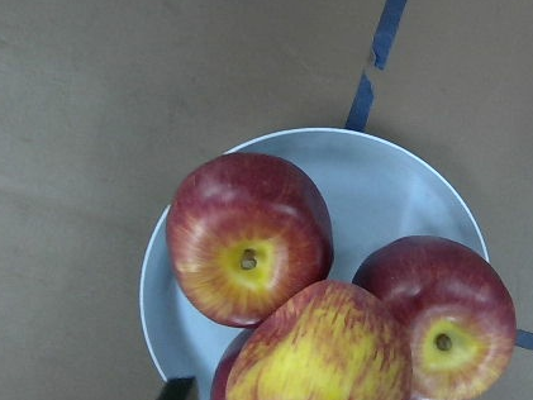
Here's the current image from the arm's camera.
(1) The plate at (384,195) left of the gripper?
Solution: no
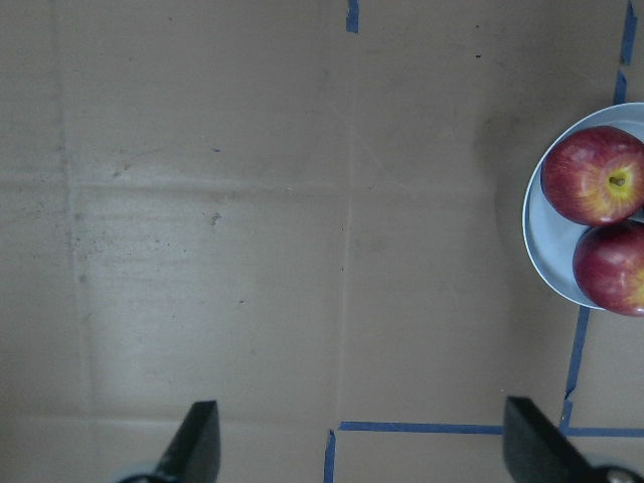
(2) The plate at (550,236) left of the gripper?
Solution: no
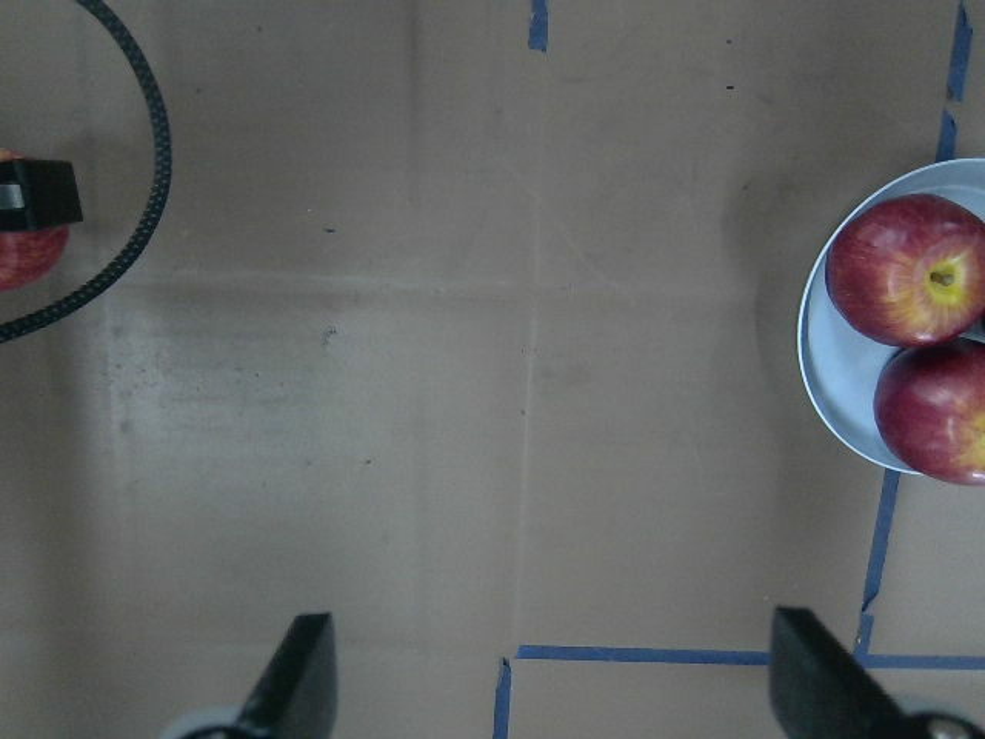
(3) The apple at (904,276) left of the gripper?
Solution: no
